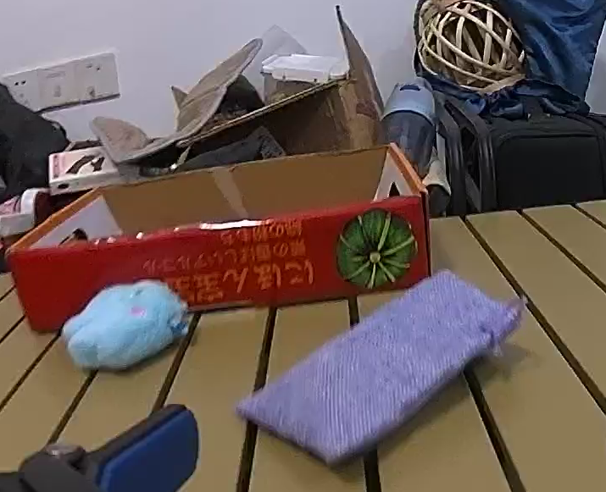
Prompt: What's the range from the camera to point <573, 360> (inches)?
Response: 12.8 inches

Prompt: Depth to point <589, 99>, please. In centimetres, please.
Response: 114.7 centimetres

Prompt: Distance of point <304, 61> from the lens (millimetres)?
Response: 865 millimetres

